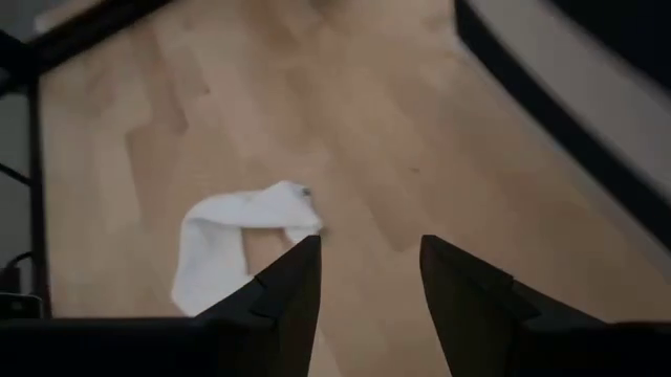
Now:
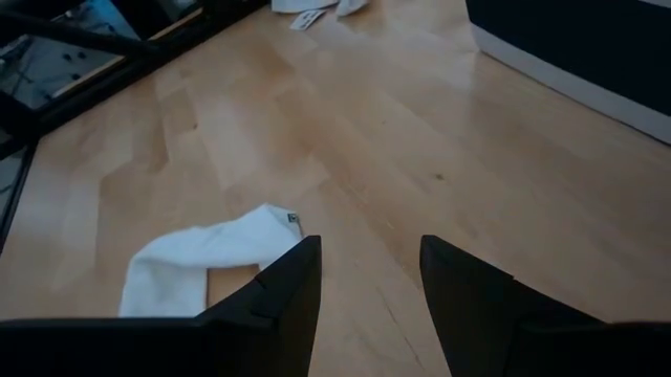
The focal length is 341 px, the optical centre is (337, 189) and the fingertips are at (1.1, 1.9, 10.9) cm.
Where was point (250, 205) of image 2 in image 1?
[269, 176]
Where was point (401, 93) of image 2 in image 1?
[392, 88]
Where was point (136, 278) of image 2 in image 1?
[189, 232]
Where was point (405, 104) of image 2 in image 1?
[394, 99]
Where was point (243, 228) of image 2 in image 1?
[268, 199]
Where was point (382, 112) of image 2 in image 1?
[375, 104]
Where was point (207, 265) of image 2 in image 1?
[242, 225]
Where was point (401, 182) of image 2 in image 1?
[387, 170]
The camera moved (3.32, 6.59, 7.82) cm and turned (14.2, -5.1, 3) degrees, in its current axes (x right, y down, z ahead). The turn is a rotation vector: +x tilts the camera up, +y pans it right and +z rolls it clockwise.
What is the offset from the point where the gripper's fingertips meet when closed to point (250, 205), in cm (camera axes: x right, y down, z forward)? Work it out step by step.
Match in image 1: (269, 176)
Lens distortion: small
Corrected for the turn = (269, 176) rotated by (-14.2, 5.1, -3) degrees = (301, 264)
Parallax in y = 264 - 205 = 59 px
Pixels from centre = 264 - 189 = 75 px
Depth = (focal length × move down - pixels from centre × move ahead) / parallax = (341 × 6.59 - 75 × 7.82) / 59 = (2247.19 - 586.5) / 59 = 1660.69 / 59 = 28.1 cm
Right of the camera = (x - centre x) × depth / focal length = (250 - 337) × 28.1 / 341 = -7.2 cm
Down from the camera = (y - centre y) × depth / focal length = (205 - 189) × 28.1 / 341 = 1.3 cm
Offset = (right, down, depth) - fingertips = (-7.2, 1.3, 28.1) - (1.1, 1.9, 10.9) = (-8.3, -0.6, 17.2) cm
Between the fingers? no
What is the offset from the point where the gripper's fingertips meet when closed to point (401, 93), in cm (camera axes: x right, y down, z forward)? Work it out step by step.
Match in image 1: (392, 88)
Lens distortion: small
Corrected for the turn = (392, 88) rotated by (-14.2, 5.1, -3) degrees = (418, 171)
Parallax in y = 171 - 93 = 78 px
Pixels from centre = 171 - 189 = -18 px
Depth = (focal length × move down - pixels from centre × move ahead) / parallax = (341 × 6.59 - (-18) × 7.82) / 78 = (2247.19 - (-140.76)) / 78 = 2387.95 / 78 = 30.6 cm
Right of the camera = (x - centre x) × depth / focal length = (401 - 337) × 30.6 / 341 = 5.7 cm
Down from the camera = (y - centre y) × depth / focal length = (93 - 189) × 30.6 / 341 = -8.6 cm
Offset = (right, down, depth) - fingertips = (5.7, -8.6, 30.6) - (1.1, 1.9, 10.9) = (4.6, -10.5, 19.7) cm
Between the fingers? no
